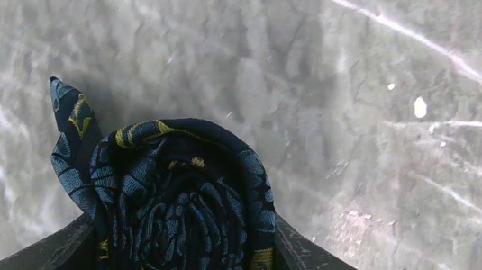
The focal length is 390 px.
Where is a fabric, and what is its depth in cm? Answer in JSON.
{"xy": [165, 180], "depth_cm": 12.1}
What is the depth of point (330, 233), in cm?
16.8
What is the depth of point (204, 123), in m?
0.115
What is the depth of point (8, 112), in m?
0.167
